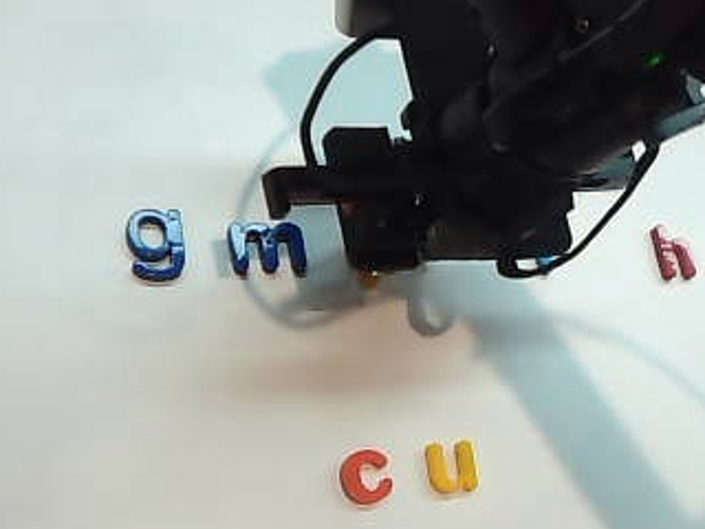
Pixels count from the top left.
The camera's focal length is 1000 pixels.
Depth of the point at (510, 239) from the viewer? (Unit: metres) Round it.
Roughly 0.41 m.

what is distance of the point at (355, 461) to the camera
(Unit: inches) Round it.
Close to 17 in.

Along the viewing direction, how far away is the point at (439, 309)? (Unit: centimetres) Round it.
Looks like 49 cm.

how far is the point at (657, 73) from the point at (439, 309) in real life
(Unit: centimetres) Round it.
approx 22 cm

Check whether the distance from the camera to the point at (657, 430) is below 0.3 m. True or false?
false

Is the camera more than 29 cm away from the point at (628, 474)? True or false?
true

